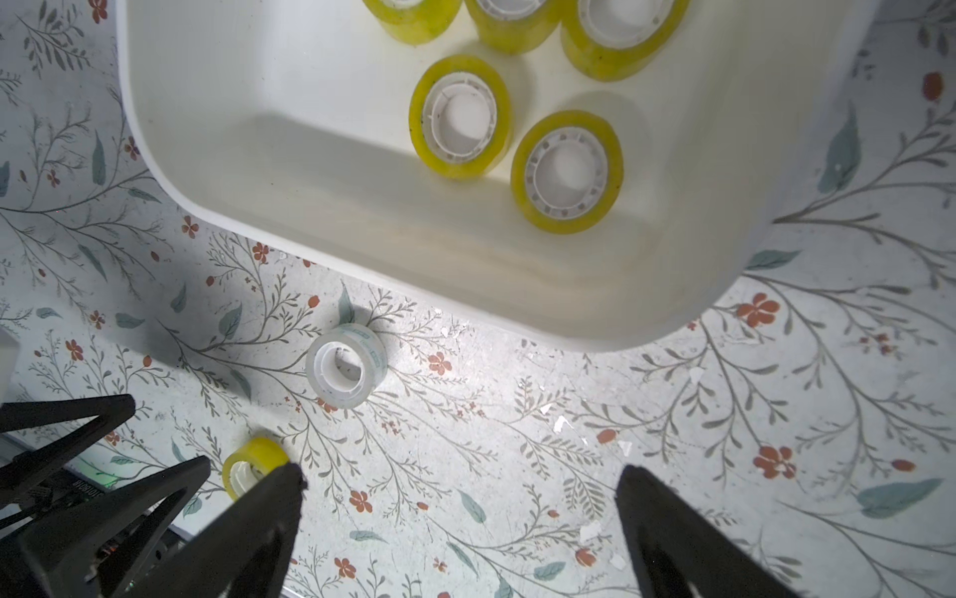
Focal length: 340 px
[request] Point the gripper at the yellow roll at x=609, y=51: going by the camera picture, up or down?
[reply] Head up to aim at the yellow roll at x=609, y=51.
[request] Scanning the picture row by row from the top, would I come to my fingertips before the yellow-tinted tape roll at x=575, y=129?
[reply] No.
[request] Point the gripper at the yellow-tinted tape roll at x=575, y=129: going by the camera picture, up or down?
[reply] Head up to aim at the yellow-tinted tape roll at x=575, y=129.
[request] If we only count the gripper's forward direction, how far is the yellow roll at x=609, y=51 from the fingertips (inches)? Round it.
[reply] 4 inches or so.
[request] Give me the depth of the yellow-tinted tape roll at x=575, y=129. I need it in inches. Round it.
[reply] Roughly 6 inches from the viewpoint.
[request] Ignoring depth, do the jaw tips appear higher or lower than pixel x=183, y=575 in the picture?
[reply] In the picture, the jaw tips appear higher than pixel x=183, y=575.
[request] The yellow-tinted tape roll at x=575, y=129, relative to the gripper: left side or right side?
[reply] For the yellow-tinted tape roll at x=575, y=129, it's right.
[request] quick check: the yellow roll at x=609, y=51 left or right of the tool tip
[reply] My answer: right.
